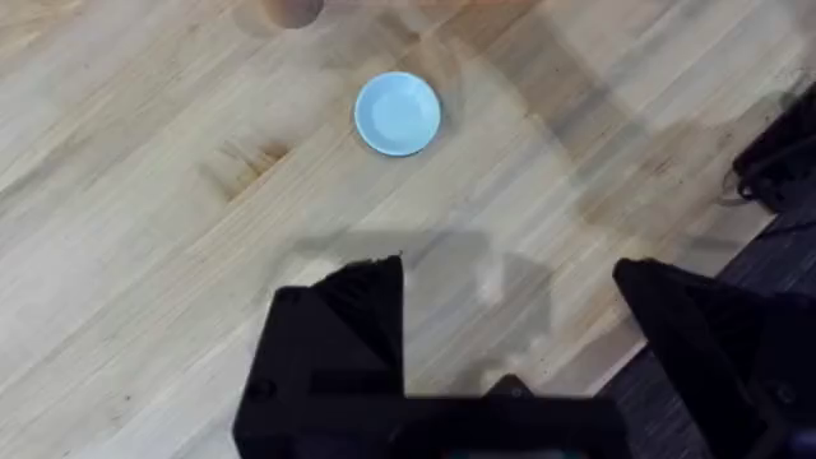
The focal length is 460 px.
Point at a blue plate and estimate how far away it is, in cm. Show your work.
Pixel: (398, 110)
Edge pixels: (367, 83), (427, 144)
Size in pixels = sqrt((427 - 367)^2 + (144 - 83)^2) = 86 px
Actual size ≈ 7.9 cm
Distance from the camera = focal length * actual size / size in pixels = 460 * 7.9 / 86 = 42.3 cm
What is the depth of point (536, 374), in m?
0.43
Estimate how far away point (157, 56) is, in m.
0.43
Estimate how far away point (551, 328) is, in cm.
43.7
